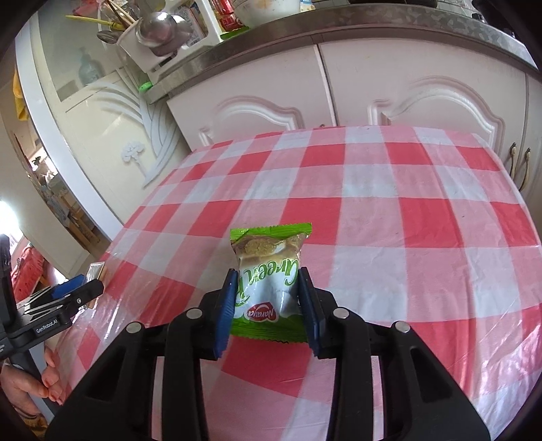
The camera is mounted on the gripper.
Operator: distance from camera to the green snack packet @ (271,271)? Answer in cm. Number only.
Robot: 10.8
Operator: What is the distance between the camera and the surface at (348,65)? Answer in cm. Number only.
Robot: 24.2
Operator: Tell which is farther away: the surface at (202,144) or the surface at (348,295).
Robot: surface at (202,144)
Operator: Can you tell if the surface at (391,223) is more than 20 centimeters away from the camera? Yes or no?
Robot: no
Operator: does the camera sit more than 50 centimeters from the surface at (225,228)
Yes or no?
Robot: no
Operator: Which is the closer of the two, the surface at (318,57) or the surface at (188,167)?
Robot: surface at (318,57)
